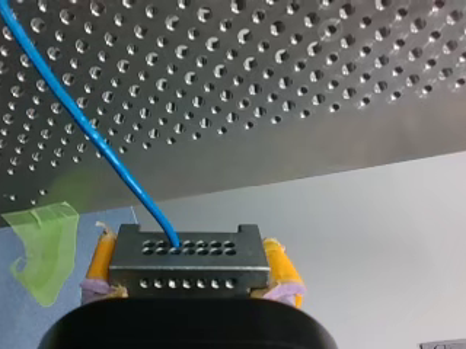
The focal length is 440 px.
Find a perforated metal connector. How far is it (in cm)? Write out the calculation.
Location: (217, 266)
Edge pixels: (112, 260), (265, 260)
Size in pixels = 265 - 112 = 153 px
Actual size ≈ 3.9 cm
Depth = focal length * actual size / size in pixels = 440 * 3.9 / 153 = 11.2 cm
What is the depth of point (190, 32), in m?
0.27
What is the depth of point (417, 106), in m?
0.31
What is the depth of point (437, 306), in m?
0.66
